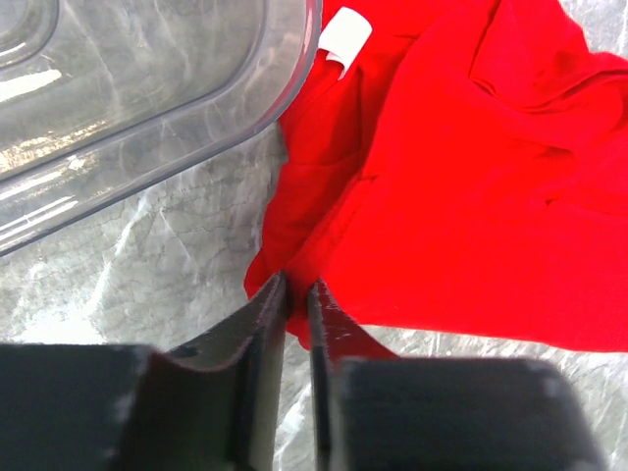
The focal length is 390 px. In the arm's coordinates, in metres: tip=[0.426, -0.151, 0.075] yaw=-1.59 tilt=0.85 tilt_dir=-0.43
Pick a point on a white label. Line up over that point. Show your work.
White label: at (343, 37)
Spot straight below the gripper: (268, 265)
Error right in the image ≈ 0.035 m
Error up in the image ≈ 0.107 m
Image right, in the arm's axes = (cos(yaw), sin(yaw)) = (cos(-1.59), sin(-1.59)) = (-0.019, -1.000)
Image up, in the arm's axes = (-sin(yaw), cos(yaw)) = (1.000, -0.019)
Move = error right × image right + error up × image up = 0.035 × (-0.019, -1.000) + 0.107 × (1.000, -0.019) = (0.106, -0.037) m
Goal = tip + move = (0.426, -0.151) + (0.106, -0.037) = (0.532, -0.188) m
Length of the move = √(0.106² + (-0.037)²) = 0.112 m
Already lined up (within 0.02 m)? 0.112 ≥ 0.02, so no
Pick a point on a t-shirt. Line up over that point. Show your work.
T-shirt: at (471, 187)
Spot straight below the gripper: (268, 265)
Error right in the image ≈ 0.128 m
Error up in the image ≈ 0.038 m
Image right, in the arm's axes = (cos(yaw), sin(yaw)) = (cos(-1.59), sin(-1.59)) = (-0.019, -1.000)
Image up, in the arm's axes = (-sin(yaw), cos(yaw)) = (1.000, -0.019)
Move = error right × image right + error up × image up = 0.128 × (-0.019, -1.000) + 0.038 × (1.000, -0.019) = (0.036, -0.129) m
Goal = tip + move = (0.426, -0.151) + (0.036, -0.129) = (0.462, -0.280) m
Length of the move = √(0.036² + (-0.129)²) = 0.134 m
Already lined up (within 0.02 m)? 0.134 ≥ 0.02, so no
